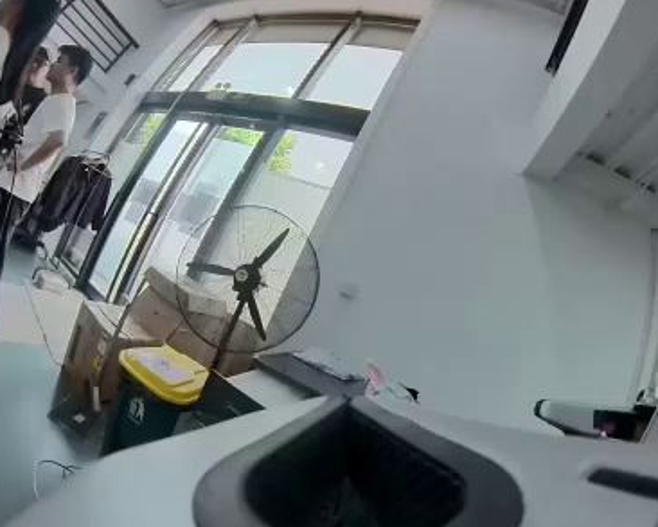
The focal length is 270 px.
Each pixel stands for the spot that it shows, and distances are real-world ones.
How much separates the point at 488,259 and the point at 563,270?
49.0 cm

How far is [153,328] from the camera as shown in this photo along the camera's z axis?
1.585 meters

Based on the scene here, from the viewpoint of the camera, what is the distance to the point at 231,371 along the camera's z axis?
2.249m

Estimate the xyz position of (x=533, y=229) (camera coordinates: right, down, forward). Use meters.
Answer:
(1.254, -0.219, 1.418)

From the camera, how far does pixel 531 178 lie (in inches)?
59.41

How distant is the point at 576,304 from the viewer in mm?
1225

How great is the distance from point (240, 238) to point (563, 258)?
7.437 feet

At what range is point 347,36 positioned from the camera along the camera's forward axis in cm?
286.4

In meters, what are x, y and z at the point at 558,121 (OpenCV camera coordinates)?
(1.266, -0.810, 1.131)

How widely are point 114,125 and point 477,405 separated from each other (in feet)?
16.753

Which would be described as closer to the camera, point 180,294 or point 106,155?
point 180,294

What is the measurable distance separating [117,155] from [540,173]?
471.8 cm

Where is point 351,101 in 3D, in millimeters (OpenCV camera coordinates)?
(206, -1595, 2443)

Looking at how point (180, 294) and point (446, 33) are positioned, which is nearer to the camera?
point (180, 294)

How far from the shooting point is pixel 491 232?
4.865ft

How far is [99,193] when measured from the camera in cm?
257.9

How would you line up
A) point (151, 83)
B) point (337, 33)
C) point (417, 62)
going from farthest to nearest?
point (151, 83)
point (337, 33)
point (417, 62)

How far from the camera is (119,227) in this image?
273.3 centimetres

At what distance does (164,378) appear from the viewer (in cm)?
94.7

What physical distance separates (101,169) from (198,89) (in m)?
1.656

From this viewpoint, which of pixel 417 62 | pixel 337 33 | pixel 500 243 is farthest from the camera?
pixel 337 33

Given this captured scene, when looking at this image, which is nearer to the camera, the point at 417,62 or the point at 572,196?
the point at 572,196

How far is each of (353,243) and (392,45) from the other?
106.10 inches
